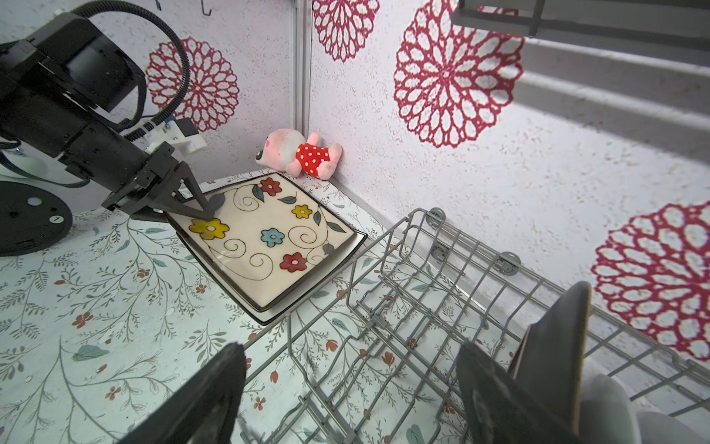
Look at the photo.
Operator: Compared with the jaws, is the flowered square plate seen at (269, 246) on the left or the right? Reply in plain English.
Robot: Left, judging by the image.
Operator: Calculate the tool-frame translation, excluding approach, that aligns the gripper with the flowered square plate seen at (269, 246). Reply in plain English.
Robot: Go 0.121 meters to the left and 0.120 meters down.
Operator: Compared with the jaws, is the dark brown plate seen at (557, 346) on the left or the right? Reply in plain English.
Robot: Right, judging by the image.
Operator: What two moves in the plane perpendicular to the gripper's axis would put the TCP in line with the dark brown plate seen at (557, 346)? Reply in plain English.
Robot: The alignment correction needed for the dark brown plate seen at (557, 346) in the gripper frame is 0.115 meters to the right and 0.035 meters down.
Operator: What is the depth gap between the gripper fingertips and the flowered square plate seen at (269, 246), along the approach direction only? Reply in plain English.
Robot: About 0.254 meters along the axis.
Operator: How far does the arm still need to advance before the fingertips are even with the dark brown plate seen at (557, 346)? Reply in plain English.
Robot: Close to 0.029 meters.
